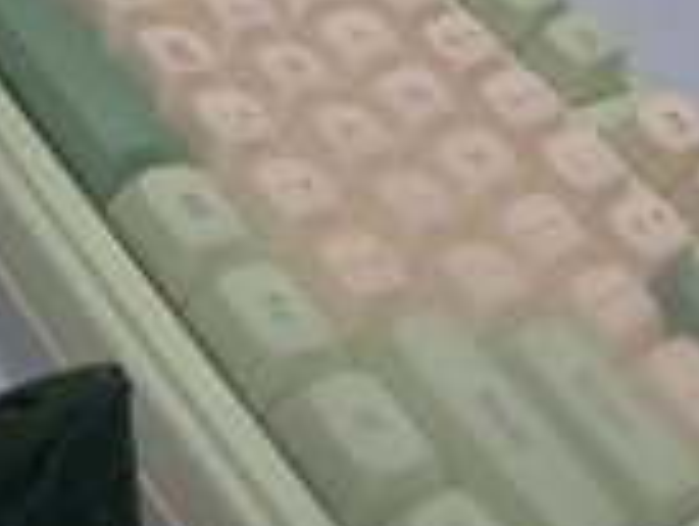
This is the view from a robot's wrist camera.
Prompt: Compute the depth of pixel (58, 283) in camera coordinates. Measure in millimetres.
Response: 177 mm

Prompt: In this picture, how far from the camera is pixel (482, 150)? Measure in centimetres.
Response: 21.0 cm

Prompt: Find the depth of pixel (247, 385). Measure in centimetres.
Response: 16.4 cm

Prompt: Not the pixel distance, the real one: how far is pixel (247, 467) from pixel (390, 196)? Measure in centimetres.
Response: 5.9 cm

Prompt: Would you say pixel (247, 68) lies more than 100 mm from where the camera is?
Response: yes

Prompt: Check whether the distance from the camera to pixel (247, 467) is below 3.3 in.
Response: no

